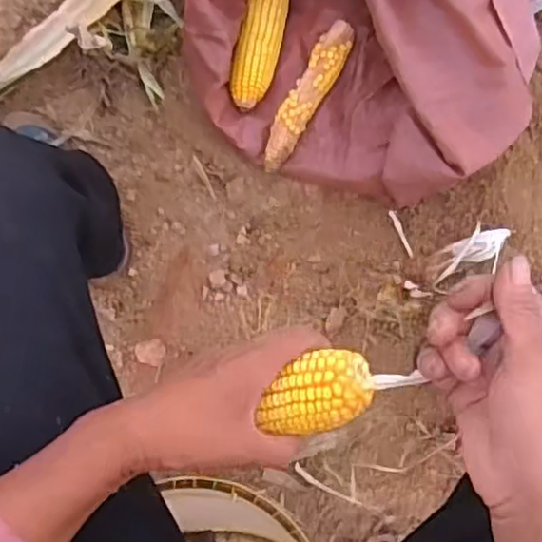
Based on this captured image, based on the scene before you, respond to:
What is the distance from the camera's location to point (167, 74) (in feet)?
2.92

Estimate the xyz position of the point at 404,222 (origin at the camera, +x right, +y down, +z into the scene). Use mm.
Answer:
(175, -64, 874)

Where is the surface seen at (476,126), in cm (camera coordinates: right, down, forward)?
(22.8, -16.0, 73.8)

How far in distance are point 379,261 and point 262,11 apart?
34.5 cm

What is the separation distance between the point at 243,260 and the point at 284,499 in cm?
31.3

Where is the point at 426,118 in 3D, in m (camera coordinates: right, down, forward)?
(0.174, -0.171, 0.749)

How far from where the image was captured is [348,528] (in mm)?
865

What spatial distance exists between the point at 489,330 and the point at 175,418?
177 mm

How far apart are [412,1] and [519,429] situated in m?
0.58

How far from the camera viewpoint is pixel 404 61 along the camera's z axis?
74.8 cm

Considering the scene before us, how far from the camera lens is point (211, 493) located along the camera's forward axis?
799 mm

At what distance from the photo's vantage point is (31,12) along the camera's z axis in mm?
878

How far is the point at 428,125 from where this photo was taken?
74.6cm

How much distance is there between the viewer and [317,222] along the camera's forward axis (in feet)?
2.86

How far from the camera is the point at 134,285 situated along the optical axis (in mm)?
852

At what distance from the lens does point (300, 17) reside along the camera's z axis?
0.88 metres

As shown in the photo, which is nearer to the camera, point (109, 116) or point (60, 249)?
point (60, 249)

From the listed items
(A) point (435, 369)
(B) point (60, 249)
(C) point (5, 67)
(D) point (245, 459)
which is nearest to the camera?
(A) point (435, 369)

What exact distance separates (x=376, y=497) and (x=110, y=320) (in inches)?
16.22

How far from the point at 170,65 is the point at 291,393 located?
624 millimetres

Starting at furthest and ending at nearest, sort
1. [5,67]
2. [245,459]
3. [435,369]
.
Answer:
[5,67] → [245,459] → [435,369]

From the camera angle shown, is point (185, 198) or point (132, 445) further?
point (185, 198)
